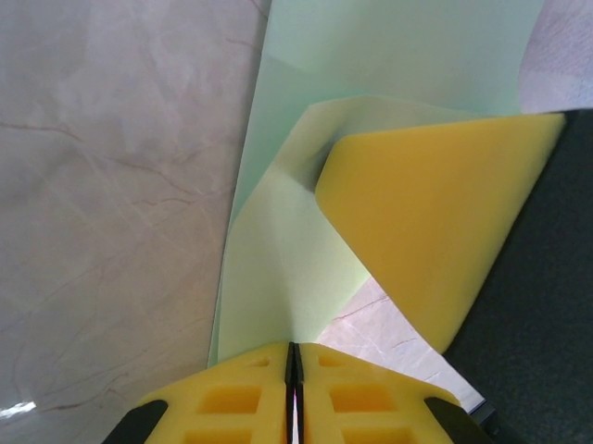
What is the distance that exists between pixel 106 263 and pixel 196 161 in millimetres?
22

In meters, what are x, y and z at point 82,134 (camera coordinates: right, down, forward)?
(-0.028, -0.012, 0.049)

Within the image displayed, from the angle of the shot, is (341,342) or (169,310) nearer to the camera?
(169,310)

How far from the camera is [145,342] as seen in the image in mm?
70

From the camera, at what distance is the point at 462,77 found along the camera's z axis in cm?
9.6

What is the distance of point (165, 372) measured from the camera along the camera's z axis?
77 millimetres

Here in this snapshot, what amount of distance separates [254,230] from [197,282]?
0.050 ft

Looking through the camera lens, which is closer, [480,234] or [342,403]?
[480,234]

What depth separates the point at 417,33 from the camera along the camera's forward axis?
0.259 feet

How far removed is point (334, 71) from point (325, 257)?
0.043m

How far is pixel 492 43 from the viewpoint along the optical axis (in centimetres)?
9.8

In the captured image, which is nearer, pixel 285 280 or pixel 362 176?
pixel 362 176

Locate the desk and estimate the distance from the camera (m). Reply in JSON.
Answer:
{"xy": [111, 185], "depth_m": 0.054}

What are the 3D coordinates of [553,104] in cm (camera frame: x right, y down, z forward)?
(10.4, -4.7, 14.2)

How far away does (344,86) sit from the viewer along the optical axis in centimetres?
7.2

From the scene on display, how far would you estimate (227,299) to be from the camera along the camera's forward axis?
78 mm

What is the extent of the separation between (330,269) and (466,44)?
0.220ft

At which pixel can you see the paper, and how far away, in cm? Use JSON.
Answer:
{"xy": [278, 268], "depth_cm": 8.2}

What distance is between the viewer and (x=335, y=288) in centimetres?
9.9
